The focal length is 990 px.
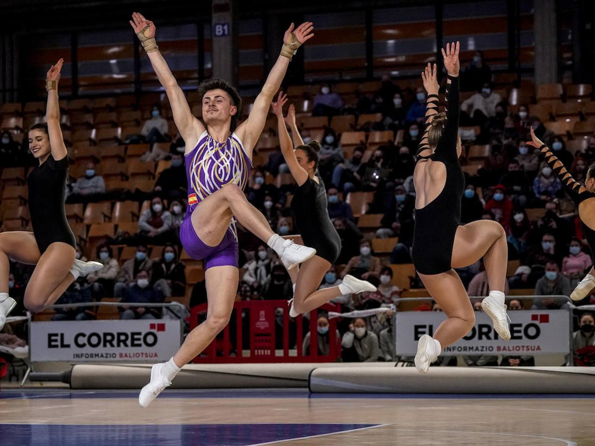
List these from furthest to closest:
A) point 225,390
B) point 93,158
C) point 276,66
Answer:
point 93,158, point 225,390, point 276,66

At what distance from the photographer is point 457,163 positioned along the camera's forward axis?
6875 mm

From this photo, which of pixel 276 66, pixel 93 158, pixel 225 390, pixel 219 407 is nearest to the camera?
pixel 276 66

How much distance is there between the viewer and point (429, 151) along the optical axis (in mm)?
7044

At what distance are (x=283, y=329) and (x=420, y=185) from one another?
602cm

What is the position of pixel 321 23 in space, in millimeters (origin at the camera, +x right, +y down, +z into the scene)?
(576, -4780, 23653)

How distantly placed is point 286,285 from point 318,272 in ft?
19.1

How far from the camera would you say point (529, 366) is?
10927mm

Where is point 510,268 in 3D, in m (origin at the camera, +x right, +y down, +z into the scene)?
(3.15, 0.67, 14.60)

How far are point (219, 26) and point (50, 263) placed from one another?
14.1 meters

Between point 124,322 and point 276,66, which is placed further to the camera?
point 124,322

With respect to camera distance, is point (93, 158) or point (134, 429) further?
point (93, 158)

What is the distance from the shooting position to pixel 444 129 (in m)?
6.84

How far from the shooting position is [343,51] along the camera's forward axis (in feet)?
77.3

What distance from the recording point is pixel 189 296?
1597 cm

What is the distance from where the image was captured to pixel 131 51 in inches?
989

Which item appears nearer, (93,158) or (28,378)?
(28,378)

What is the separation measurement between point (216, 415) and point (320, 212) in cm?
190

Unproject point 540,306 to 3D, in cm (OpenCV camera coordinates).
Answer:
(322, 112, 1317)

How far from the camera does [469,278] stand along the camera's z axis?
45.9 feet

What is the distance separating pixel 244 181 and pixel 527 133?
36.4 feet

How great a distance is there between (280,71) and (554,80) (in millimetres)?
13956

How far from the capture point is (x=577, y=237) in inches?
566
